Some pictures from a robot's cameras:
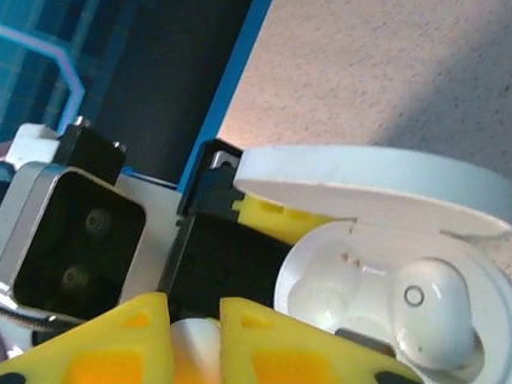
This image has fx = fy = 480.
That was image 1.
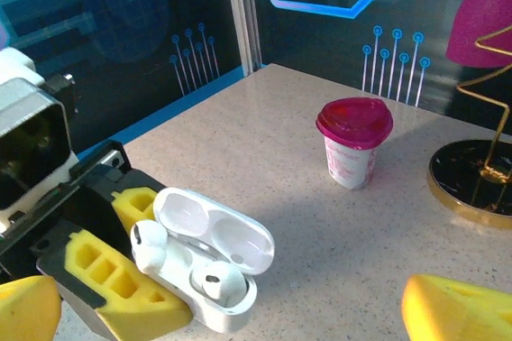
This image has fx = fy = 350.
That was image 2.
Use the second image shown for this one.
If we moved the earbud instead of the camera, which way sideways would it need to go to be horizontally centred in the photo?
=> right
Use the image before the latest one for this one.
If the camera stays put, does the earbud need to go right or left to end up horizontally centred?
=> left
